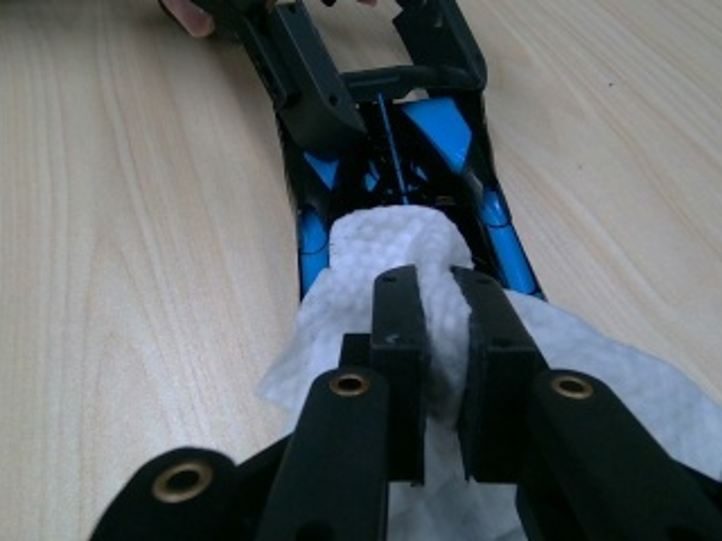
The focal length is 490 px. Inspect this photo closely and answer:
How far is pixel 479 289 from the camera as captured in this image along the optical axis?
0.087 m

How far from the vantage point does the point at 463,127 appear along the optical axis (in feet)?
0.504

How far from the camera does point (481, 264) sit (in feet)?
0.451

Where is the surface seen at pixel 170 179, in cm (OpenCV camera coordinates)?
(-7.1, -3.4, 18.7)

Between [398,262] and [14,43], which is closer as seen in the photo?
[398,262]

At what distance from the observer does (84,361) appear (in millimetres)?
147

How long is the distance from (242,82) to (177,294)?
109 mm

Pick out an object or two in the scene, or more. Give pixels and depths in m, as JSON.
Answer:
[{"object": "white wipe", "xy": [402, 246], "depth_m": 0.095}]

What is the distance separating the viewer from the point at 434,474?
3.28 inches

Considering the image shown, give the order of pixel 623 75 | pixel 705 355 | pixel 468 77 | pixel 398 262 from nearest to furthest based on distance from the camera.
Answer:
pixel 398 262, pixel 705 355, pixel 468 77, pixel 623 75

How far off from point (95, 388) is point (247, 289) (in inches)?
1.99

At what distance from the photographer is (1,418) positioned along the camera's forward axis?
5.47 inches

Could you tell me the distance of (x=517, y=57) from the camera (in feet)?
0.723

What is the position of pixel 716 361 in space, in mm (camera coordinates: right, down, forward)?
(103, 27, 137)

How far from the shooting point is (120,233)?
173 mm

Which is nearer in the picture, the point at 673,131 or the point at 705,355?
the point at 705,355

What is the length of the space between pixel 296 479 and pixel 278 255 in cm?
11.8

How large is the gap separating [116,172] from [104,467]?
0.362ft
